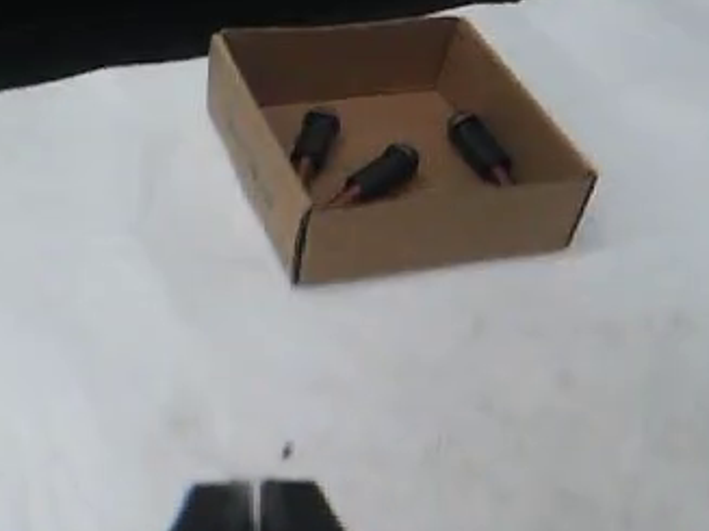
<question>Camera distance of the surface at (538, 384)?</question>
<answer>The camera is 20.6 inches from the surface at (538, 384).</answer>
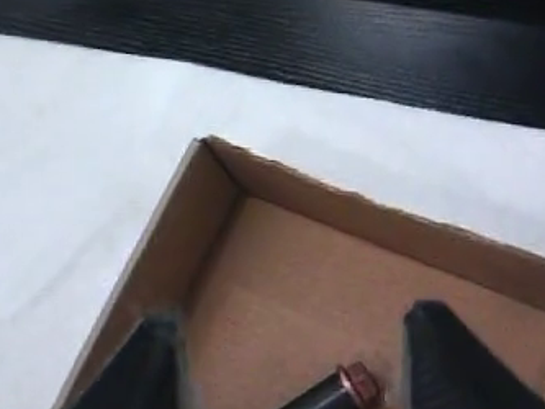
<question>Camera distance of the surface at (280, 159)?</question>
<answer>The camera is 13.4 inches from the surface at (280, 159).</answer>
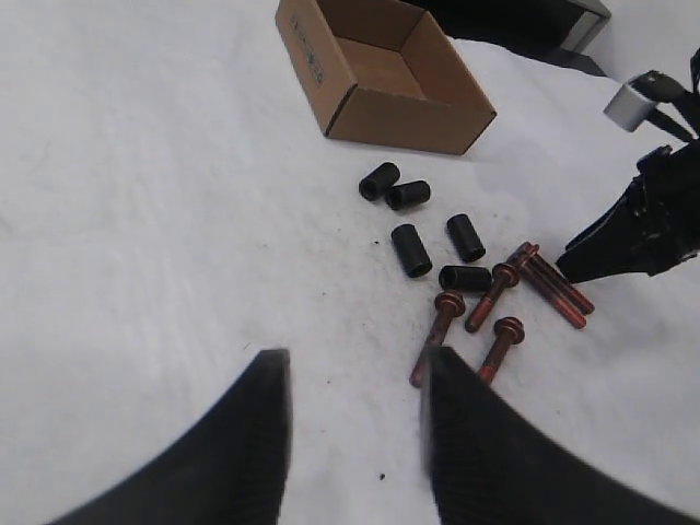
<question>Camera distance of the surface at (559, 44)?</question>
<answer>The camera is 33.5 inches from the surface at (559, 44).</answer>
